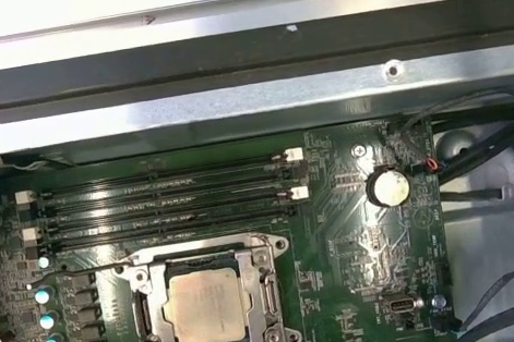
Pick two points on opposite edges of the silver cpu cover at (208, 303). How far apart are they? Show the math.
Actual span: about 8.4 cm
Opposite edges: (134, 314), (279, 294)
Apparent span = sqrt((279 - 134)^2 + (314 - 294)^2) = 146 px
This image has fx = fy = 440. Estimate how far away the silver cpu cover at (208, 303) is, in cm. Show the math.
Depth = focal length * actual span / apparent span = 440 * 8.4 / 146 = 25.3 cm
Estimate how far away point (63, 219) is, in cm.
24.6
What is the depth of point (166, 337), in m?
0.247
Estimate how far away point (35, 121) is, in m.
0.099
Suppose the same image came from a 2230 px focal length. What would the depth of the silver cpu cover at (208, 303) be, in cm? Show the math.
Depth = focal length * actual span / apparent span = 2230 * 8.4 / 146 = 128.3 cm
